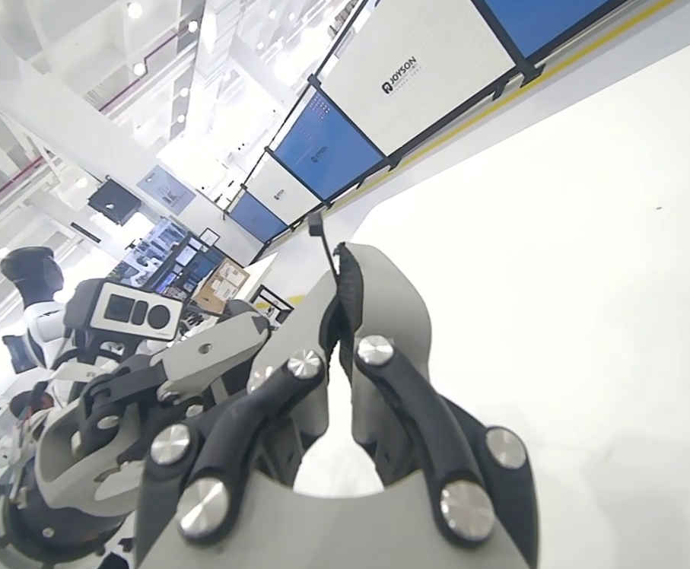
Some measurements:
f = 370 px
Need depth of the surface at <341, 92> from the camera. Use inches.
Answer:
about 113.4 inches
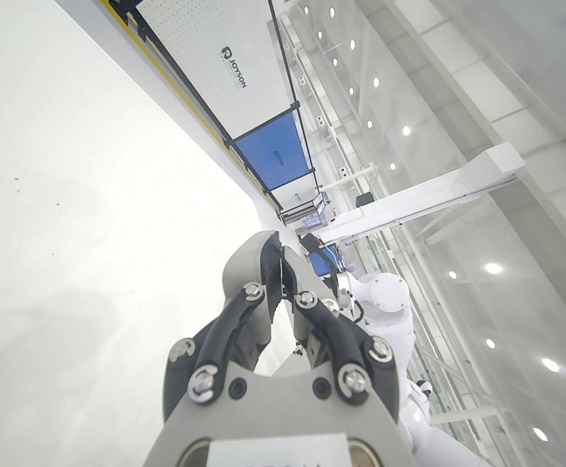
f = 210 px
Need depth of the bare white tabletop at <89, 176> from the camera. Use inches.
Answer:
about 8.8 inches
